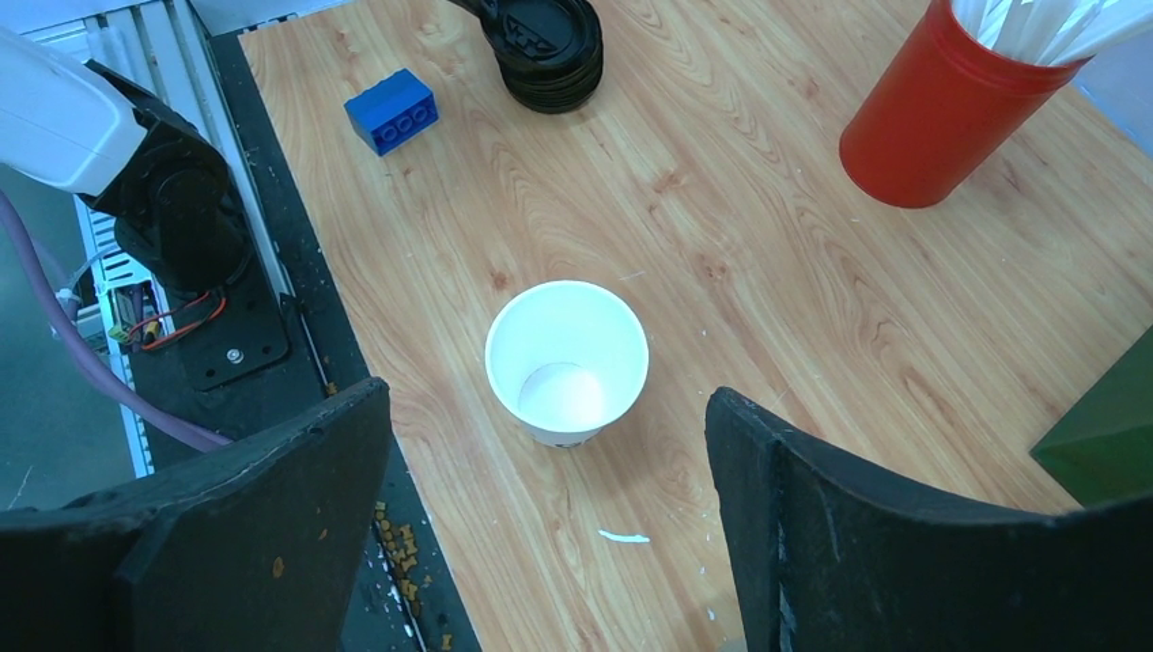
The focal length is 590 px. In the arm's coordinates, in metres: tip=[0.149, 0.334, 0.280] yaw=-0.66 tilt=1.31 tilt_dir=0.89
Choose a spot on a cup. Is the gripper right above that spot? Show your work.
Cup: pixel (566, 345)
Spot straight below the gripper: (545, 516)
Gap right in the image ≈ 0.013 m
Gap up in the image ≈ 0.106 m
Image right, in the arm's axes = (cos(yaw), sin(yaw)) = (cos(-0.66), sin(-0.66)) = (0.790, -0.613)
Image up, in the arm's axes = (-sin(yaw), cos(yaw)) = (0.613, 0.790)
Move = gap right × image right + gap up × image up = 0.013 × (0.790, -0.613) + 0.106 × (0.613, 0.790) = (0.075, 0.076) m
New position = tip + move = (0.149, 0.334) + (0.075, 0.076) = (0.224, 0.410) m
Distance to move = √(0.075² + 0.076²) = 0.107 m
Lined up (within 0.02 m)? 0.107 ≥ 0.02, so no
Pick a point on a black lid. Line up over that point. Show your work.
Black lid: pixel (541, 33)
Spot straight below the gripper: (545, 516)
Gap right in the image ≈ -0.008 m
Gap up in the image ≈ 0.376 m
Image right, in the arm's axes = (cos(yaw), sin(yaw)) = (cos(-0.66), sin(-0.66)) = (0.790, -0.613)
Image up, in the arm's axes = (-sin(yaw), cos(yaw)) = (0.613, 0.790)
Move = gap right × image right + gap up × image up = -0.008 × (0.790, -0.613) + 0.376 × (0.613, 0.790) = (0.224, 0.302) m
New position = tip + move = (0.149, 0.334) + (0.224, 0.302) = (0.373, 0.636) m
Distance to move = √(0.224² + 0.302²) = 0.376 m
Already lined up (within 0.02 m)? 0.376 ≥ 0.02, so no
